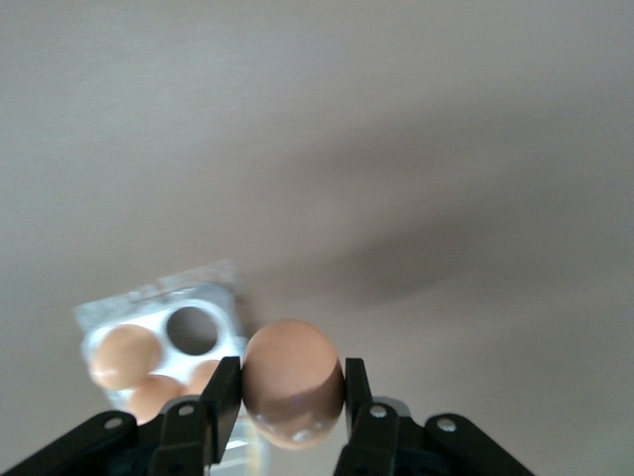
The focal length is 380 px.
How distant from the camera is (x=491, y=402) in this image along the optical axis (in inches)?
12.85

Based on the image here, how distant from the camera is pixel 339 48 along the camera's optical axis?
0.239m

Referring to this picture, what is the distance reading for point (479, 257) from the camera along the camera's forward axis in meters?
0.285

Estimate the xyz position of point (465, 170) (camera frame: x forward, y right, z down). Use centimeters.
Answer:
(26.4, 10.1, -4.8)

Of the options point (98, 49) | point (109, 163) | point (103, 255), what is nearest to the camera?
point (98, 49)

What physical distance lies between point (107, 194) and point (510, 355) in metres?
0.333

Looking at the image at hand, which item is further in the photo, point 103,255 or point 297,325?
point 103,255

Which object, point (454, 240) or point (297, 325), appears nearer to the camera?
point (297, 325)

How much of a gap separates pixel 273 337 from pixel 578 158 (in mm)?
245

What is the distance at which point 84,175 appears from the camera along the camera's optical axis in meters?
0.261

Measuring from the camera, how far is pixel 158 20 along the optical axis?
232mm

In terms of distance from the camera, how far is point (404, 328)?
30.2 centimetres

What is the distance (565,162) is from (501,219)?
5.7 cm

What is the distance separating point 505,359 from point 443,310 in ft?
0.239

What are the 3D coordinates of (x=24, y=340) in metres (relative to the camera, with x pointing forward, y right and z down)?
(0.300, -0.233, 0.080)

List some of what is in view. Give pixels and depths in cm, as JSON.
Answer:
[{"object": "egg", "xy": [292, 381], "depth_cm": 14.0}]

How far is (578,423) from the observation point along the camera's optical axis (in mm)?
335

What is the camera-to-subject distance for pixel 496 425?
1.097 feet
